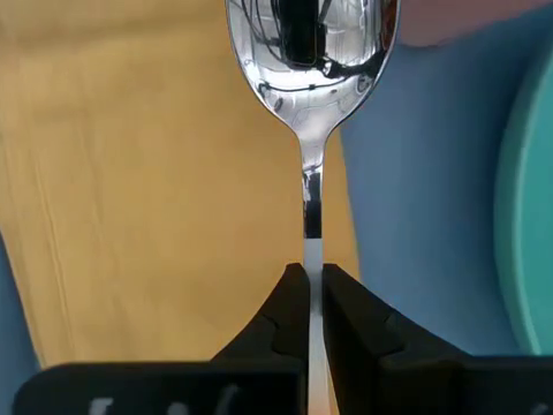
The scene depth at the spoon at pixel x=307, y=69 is 9.6 centimeters.
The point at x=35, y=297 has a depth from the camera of 14.2 centimeters.
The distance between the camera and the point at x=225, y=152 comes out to 14.7 centimeters.
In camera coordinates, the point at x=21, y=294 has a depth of 14.1 centimeters.
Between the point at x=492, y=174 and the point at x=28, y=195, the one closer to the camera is the point at x=28, y=195.
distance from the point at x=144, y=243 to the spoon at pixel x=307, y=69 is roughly 9.2 centimeters
